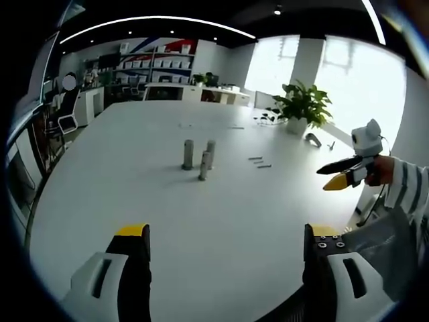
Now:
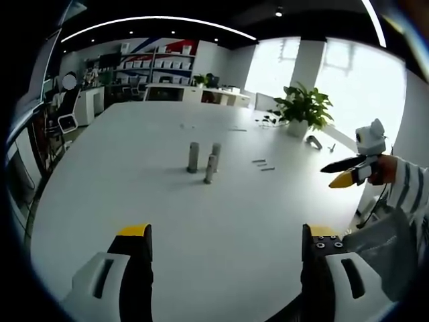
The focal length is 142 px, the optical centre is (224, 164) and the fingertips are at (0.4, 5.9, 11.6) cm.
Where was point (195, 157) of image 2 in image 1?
[190, 154]
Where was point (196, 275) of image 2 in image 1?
[190, 272]
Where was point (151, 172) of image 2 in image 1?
[147, 170]
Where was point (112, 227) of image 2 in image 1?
[110, 227]
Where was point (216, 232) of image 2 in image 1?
[211, 229]
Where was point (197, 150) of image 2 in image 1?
[191, 147]
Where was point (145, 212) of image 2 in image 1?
[142, 211]
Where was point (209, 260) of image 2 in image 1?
[204, 258]
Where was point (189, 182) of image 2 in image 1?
[185, 179]
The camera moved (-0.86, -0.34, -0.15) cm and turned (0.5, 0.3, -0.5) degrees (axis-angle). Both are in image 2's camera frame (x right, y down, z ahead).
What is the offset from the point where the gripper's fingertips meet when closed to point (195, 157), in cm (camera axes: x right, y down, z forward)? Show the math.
Match in image 1: (190, 154)
Lens distortion: small
Corrected for the turn = (190, 154) rotated by (-0.5, -0.3, 0.5) degrees = (189, 155)
Shift in x = 189 - 195 = -6 px, too small to triangulate
Estimated depth ≈ 29.4 cm
Right of the camera = (x - centre x) * depth / focal length = (195 - 224) * 29.4 / 142 = -6.0 cm
Down from the camera = (y - centre y) * depth / focal length = (157 - 164) * 29.4 / 142 = -1.4 cm
Offset = (right, down, depth) - fingertips = (-6.0, -1.4, 29.4) - (0.4, 5.9, 11.6) = (-6.4, -7.3, 17.8) cm
Between the fingers? no
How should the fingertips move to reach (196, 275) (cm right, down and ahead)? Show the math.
Match in image 1: (190, 272)
Lens distortion: too large to triangulate
Estimated depth ≈ 13.4 cm
Right of the camera ≈ -3.6 cm
Down from the camera ≈ 13.9 cm
Offset = (right, down, depth) - fingertips = (-3.6, 13.9, 13.4) - (0.4, 5.9, 11.6) = (-4.0, 8.0, 1.8) cm
Between the fingers? no
